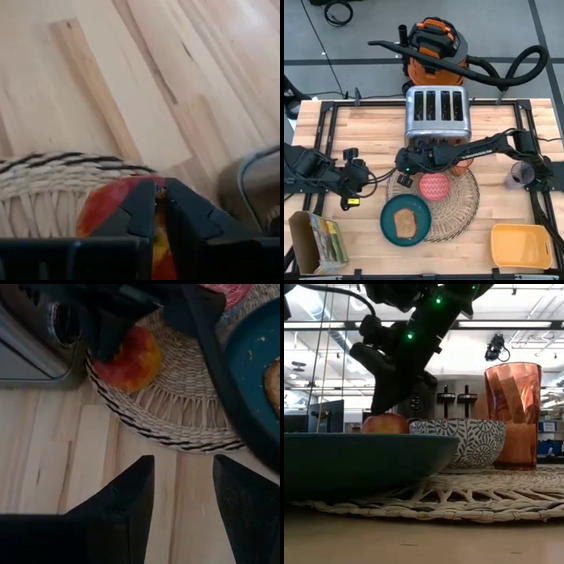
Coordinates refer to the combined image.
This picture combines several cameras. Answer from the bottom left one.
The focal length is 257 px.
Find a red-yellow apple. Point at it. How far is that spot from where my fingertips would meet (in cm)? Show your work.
Where the fingertips would meet: at (188, 469), depth ≈ 11.0 cm
Red-yellow apple: at (129, 360), depth ≈ 26.5 cm
Forward = object depth − fingertip depth = 26.5 − 11.0 = 15.5 cm
Right of the fingertips ≈ -4.6 cm
Down from the fingertips ≈ -8.5 cm
Straight-line distance = √(forward² + right² + down²) = √(15.5² + (-4.6)² + (-8.5)²) = 18.3 cm
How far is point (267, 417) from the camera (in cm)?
29.4
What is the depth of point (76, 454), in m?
0.334
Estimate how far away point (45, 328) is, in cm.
27.7
